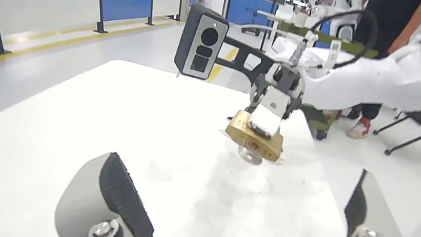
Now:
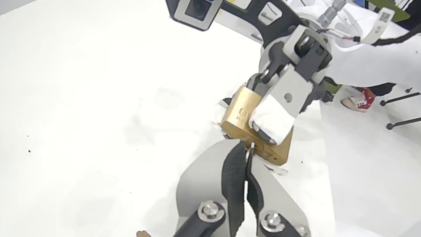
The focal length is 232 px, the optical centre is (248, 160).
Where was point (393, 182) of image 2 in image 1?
[405, 204]
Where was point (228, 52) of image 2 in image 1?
[223, 104]
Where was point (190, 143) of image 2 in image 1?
[202, 177]
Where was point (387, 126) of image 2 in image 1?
[385, 152]
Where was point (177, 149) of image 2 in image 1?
[191, 183]
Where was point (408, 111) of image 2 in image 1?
[402, 135]
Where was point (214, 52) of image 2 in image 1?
[211, 105]
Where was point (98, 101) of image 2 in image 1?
[120, 152]
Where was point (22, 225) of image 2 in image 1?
out of view
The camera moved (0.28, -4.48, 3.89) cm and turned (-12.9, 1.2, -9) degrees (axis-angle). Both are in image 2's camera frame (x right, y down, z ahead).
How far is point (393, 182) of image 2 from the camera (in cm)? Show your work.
Same point in image 1: (405, 204)
Lens distortion: too large to triangulate
Estimated depth ~ 167.7 cm
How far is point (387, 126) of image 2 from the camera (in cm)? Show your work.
Same point in image 1: (385, 152)
Lens distortion: small
Corrected for the turn = (385, 152) rotated by (12.9, -1.2, 9) degrees = (385, 121)
Parallax in y = 121 - 126 = -5 px, too small to triangulate
Estimated depth ~ 220.7 cm
